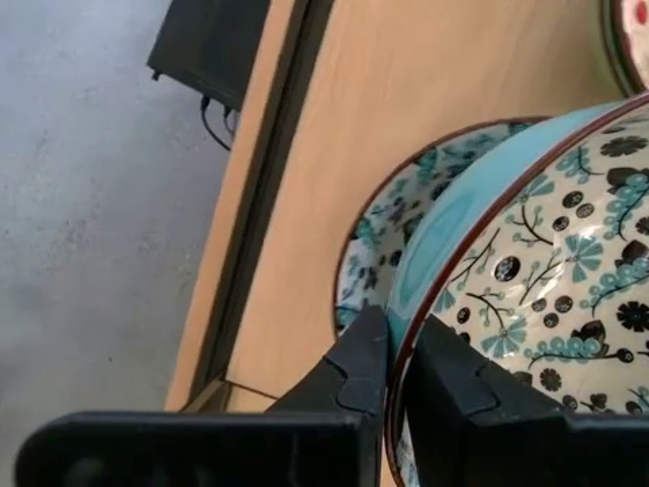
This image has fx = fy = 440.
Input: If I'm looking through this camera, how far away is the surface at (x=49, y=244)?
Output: Depth: 43.7 inches.
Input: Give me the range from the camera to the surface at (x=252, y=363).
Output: That's 8.6 inches.
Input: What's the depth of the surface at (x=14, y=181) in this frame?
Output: The surface at (x=14, y=181) sits about 43.6 inches away.
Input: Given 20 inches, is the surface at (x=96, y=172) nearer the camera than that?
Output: No.
